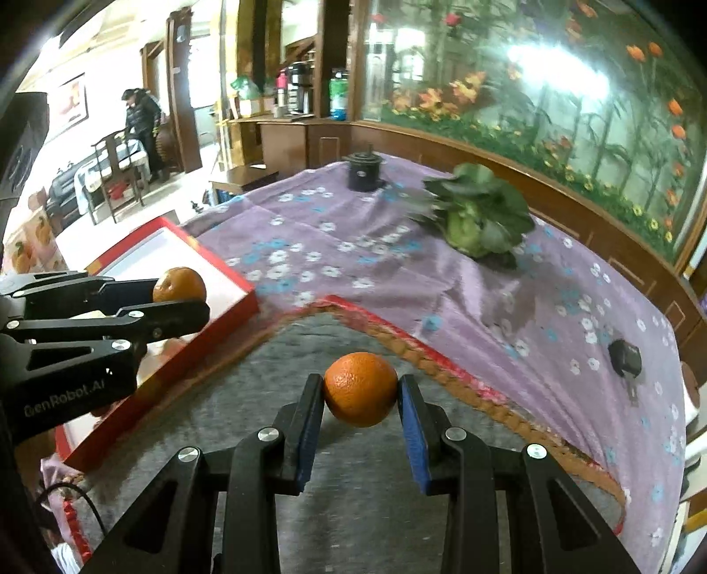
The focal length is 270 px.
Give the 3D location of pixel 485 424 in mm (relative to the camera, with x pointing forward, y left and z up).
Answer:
(182, -100, -85)

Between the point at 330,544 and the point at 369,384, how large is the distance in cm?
12.0

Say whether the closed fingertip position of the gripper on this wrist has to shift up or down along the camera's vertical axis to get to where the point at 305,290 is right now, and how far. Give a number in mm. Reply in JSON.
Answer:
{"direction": "up", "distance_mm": 61}

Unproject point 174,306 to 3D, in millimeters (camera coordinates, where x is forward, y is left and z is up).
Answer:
(109, 87, 4)

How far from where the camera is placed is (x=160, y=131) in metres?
2.155

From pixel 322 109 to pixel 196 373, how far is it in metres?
1.589

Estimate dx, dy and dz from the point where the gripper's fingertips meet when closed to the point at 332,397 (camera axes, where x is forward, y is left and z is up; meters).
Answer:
(-0.021, 0.011, 0.002)

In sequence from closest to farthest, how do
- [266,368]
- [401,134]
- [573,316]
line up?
[266,368] < [573,316] < [401,134]

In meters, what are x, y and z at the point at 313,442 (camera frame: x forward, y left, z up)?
(0.085, 0.015, -0.044)

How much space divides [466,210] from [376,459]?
0.296 meters

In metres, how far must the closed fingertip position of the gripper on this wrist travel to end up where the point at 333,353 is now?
0.095

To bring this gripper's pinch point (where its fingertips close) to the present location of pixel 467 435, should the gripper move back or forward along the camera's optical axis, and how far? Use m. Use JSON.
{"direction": "back", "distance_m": 0.056}

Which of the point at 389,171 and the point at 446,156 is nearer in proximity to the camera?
the point at 389,171

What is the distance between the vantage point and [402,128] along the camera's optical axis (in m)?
1.080

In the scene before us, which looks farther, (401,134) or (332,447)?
(401,134)

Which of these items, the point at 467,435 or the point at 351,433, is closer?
the point at 467,435

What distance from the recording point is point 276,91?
1.365 m

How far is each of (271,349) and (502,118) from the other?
1.297m

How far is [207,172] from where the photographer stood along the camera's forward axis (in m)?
2.631

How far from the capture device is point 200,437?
16.3 cm

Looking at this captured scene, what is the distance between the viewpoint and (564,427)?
174 mm

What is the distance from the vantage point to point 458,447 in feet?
0.225

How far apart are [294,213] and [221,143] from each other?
1975mm

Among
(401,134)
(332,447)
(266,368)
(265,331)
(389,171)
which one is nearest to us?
(332,447)

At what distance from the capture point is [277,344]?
0.734ft

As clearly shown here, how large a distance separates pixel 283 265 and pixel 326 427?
195 mm

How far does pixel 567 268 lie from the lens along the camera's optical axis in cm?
34.8
